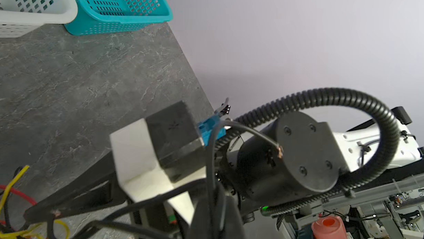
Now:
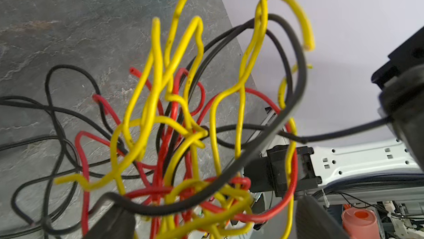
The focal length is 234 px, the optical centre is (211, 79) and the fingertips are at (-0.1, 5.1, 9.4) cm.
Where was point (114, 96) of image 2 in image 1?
[62, 156]
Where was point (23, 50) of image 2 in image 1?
out of view
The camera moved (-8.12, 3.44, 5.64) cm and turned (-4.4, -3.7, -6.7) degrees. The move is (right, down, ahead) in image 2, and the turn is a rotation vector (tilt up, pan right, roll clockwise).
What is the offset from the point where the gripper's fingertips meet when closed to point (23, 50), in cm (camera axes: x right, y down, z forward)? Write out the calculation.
Same point in image 1: out of view, so can't triangulate
Estimated depth ≈ 25.1 cm
Right of the camera ≈ -20.2 cm
Down from the camera ≈ -2.8 cm
From the fingertips = (right, down, depth) − fingertips = (-20.2, -2.8, 25.1) − (-0.1, 5.1, 9.4) = (-20.1, -7.9, 15.7) cm
Is that point where the fingertips would close? no
